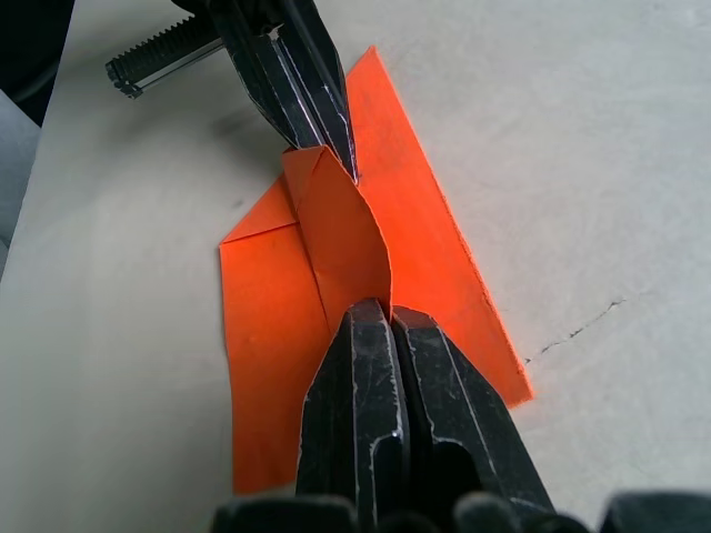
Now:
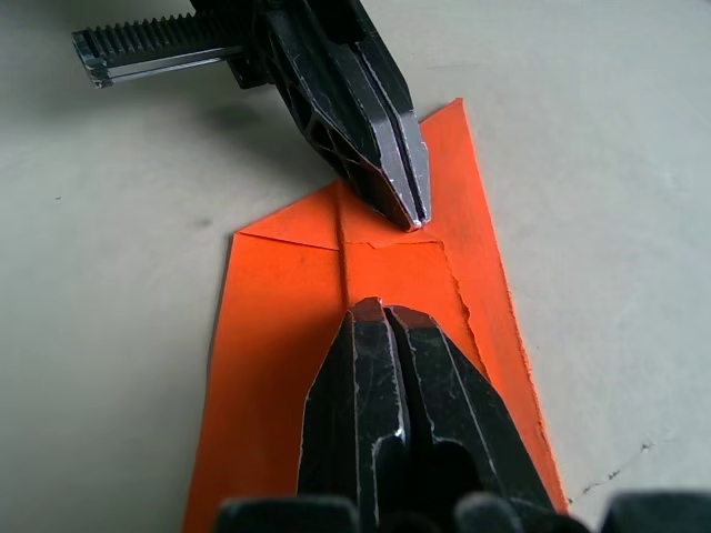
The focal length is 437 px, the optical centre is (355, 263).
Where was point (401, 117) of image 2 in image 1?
moved
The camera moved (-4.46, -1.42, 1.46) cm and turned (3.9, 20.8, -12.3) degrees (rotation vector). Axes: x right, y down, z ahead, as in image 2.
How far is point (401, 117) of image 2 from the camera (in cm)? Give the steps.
Match in image 1: it moved, so can't triangulate
Depth by eye ~ 11.2 cm
